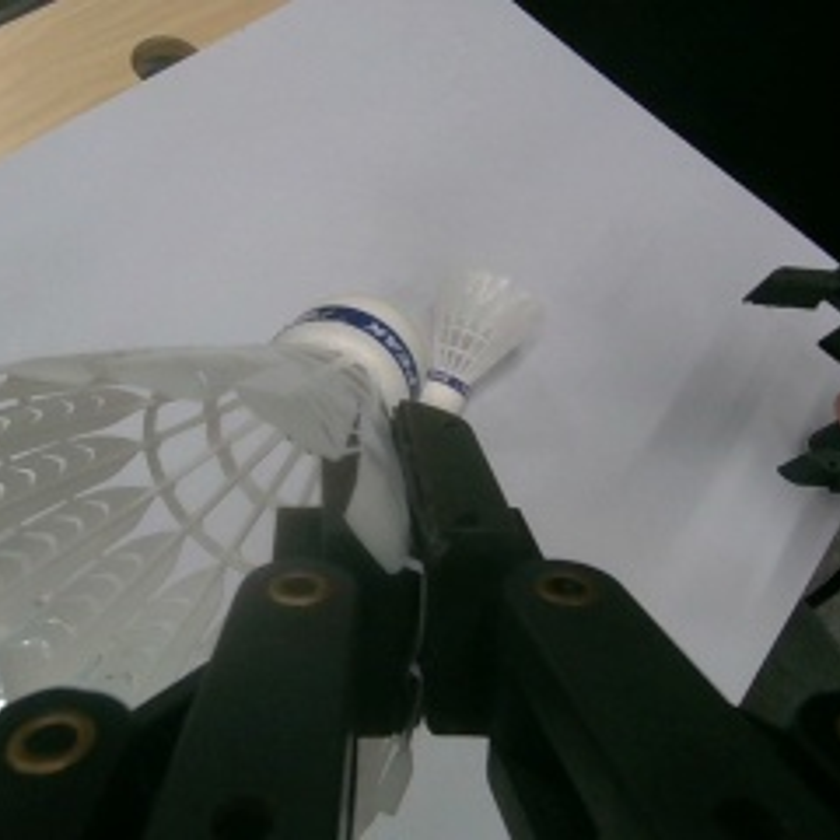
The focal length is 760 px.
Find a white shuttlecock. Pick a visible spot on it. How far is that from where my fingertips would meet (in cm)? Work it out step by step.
Where the fingertips would meet: pixel (380, 469), depth ≈ 11.4 cm
White shuttlecock: pixel (488, 313), depth ≈ 40.3 cm
Ahead = object depth - fingertip depth = 40.3 - 11.4 = 28.9 cm
Right of the fingertips ≈ 8.2 cm
Down from the fingertips ≈ -6.4 cm
Total distance = sqrt(ahead^2 + right^2 + down^2) = sqrt(28.9^2 + 8.2^2 + (-6.4)^2) = 30.7 cm
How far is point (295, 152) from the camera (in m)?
0.479
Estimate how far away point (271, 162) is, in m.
0.472
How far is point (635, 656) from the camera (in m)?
0.062
